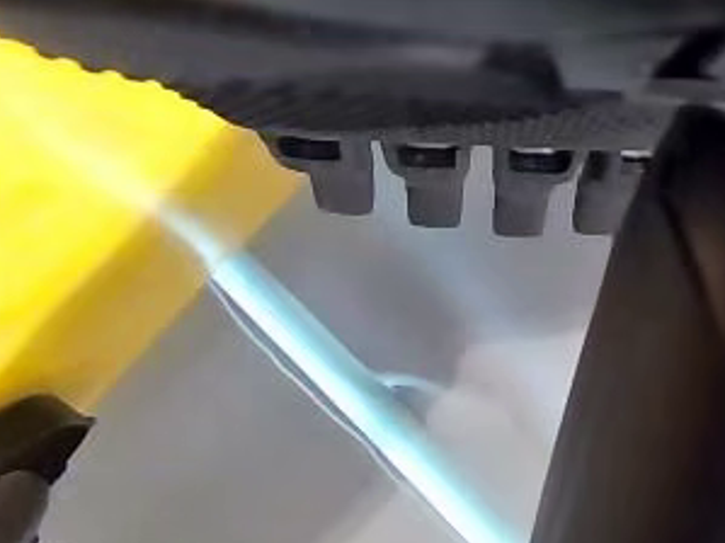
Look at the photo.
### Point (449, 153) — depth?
Around 13.9 centimeters.

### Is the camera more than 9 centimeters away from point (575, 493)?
No

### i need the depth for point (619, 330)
5.9 centimeters from the camera.

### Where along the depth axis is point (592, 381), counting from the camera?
Looks like 6.3 centimeters.

